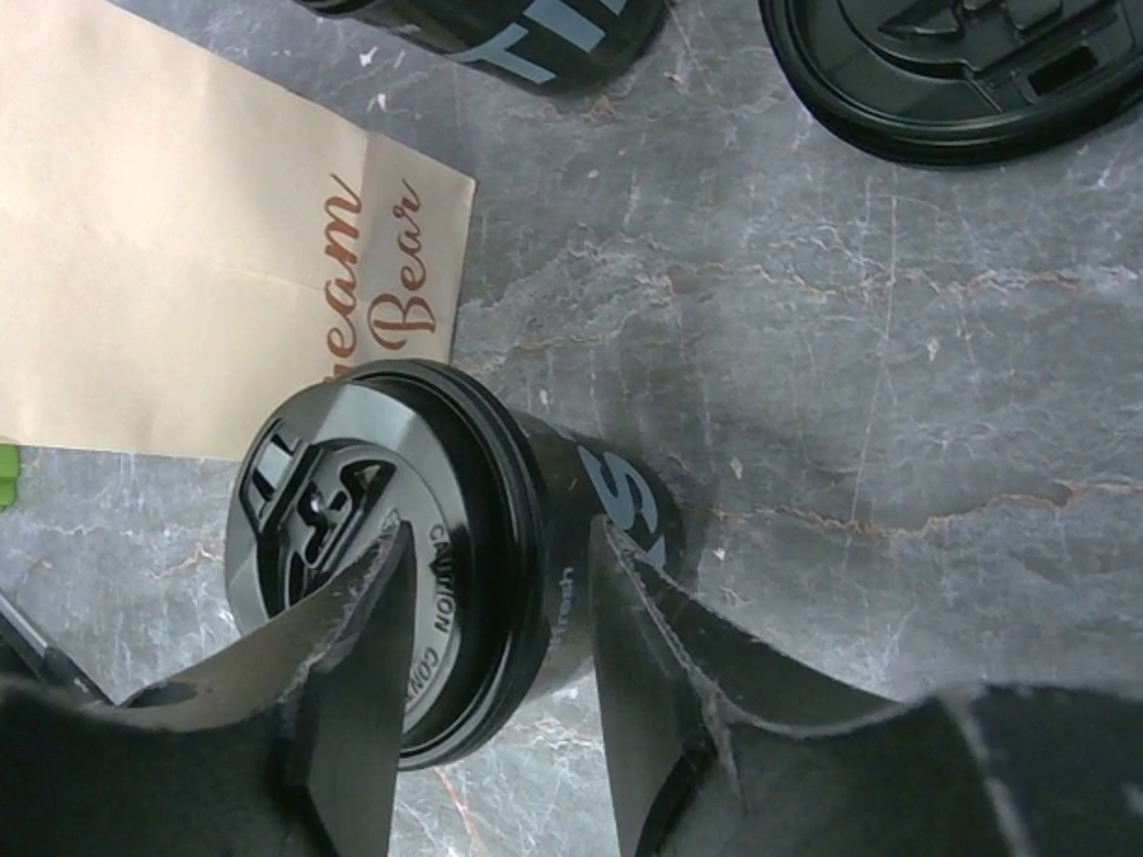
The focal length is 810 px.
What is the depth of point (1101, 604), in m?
0.170
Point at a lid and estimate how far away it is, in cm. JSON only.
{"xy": [950, 82], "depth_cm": 17.4}
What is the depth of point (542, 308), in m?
0.273
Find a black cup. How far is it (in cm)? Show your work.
Position in the image: (395, 438)
Edge pixels: (283, 407), (582, 668)
Size in pixels = √((582 − 283)² + (668 − 407)²) = 397 px
Physical size ≈ 8.7 cm
Depth = focal length × physical size / size in pixels = 810 × 8.7 / 397 = 17.8 cm
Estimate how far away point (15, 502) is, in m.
0.575
